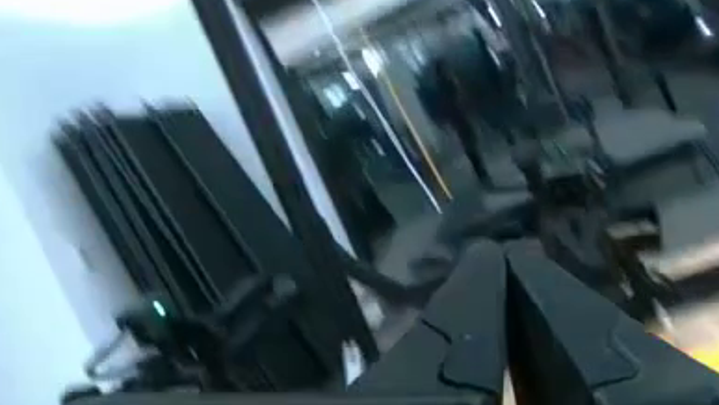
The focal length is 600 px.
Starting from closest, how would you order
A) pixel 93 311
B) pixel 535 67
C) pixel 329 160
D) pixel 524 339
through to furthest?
pixel 524 339, pixel 93 311, pixel 535 67, pixel 329 160

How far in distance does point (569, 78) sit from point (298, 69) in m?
1.771

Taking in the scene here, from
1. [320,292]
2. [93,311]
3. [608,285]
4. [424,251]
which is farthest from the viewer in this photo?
[93,311]

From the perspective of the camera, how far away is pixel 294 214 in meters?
0.875

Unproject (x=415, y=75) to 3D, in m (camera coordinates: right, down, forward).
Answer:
(0.367, -0.827, 3.861)

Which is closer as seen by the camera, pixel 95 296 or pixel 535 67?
pixel 95 296

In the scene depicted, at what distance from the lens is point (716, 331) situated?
691 millimetres

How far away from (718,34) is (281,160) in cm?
353.2

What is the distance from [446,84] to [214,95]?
1453 mm

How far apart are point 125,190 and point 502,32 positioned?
2.297 meters

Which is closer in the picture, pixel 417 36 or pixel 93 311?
pixel 93 311

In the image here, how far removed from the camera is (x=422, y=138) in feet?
12.912

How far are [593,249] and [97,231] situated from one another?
2728 millimetres

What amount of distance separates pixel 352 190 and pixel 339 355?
3232 millimetres

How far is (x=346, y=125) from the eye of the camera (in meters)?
4.073

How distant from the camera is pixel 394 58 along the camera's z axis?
12.696 ft

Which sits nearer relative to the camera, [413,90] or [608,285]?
[608,285]

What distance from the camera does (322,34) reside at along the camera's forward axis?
12.903 feet

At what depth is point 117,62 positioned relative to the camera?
336.1 cm

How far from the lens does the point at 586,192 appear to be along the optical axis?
2.124ft

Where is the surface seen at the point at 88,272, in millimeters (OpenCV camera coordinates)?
(-1165, 297, 2837)

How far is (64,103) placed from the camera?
301.1 centimetres

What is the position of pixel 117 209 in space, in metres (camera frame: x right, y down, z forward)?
(-1.087, 0.024, 2.937)
